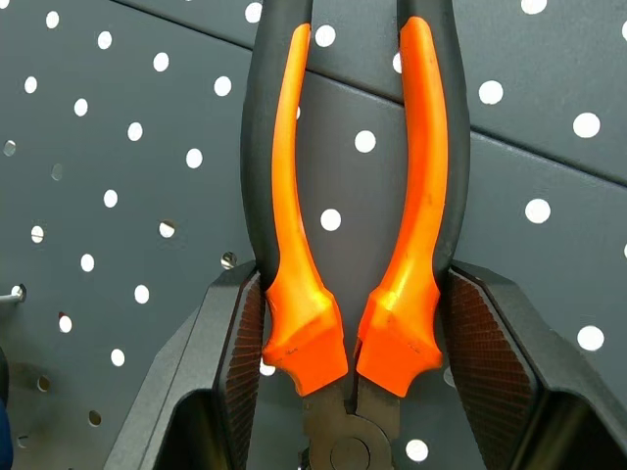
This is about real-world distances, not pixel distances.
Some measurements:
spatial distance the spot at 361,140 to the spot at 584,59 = 6.3 cm
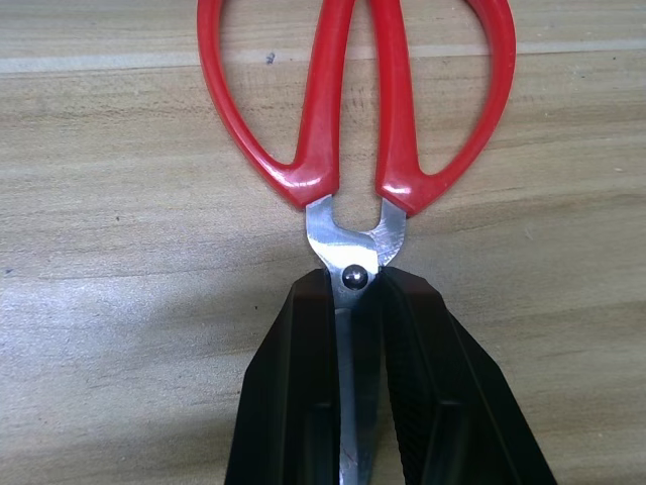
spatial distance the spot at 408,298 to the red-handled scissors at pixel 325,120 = 5.0 cm
